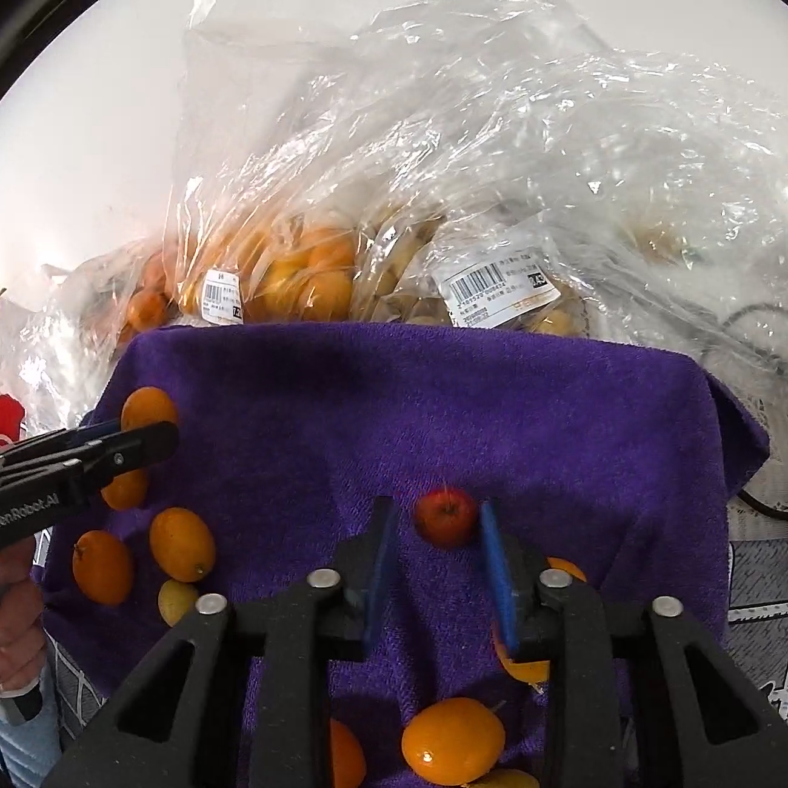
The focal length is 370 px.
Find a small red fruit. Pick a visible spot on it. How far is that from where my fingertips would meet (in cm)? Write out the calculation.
Where the fingertips would meet: at (441, 515), depth ~ 12.9 cm
Small red fruit: at (445, 519), depth ~ 12.3 cm
Ahead = object depth - fingertip depth = 12.3 - 12.9 = -0.6 cm
Right of the fingertips ~ 0.2 cm
Down from the fingertips ~ 0.0 cm
Distance = sqrt(ahead**2 + right**2 + down**2) = sqrt((-0.6)**2 + 0.2**2 + 0.0**2) = 0.6 cm
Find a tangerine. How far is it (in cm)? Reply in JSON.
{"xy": [148, 408], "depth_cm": 15.1}
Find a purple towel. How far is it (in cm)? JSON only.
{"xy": [432, 413], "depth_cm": 15.6}
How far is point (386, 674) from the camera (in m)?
0.11
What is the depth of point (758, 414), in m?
0.13
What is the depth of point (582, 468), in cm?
13.4
